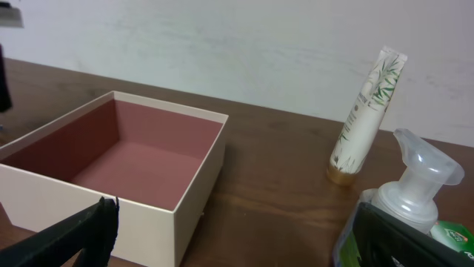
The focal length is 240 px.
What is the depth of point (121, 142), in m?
0.409
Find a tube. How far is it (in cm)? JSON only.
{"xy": [356, 137], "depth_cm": 33.5}
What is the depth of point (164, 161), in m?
0.380
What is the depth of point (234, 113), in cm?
55.8
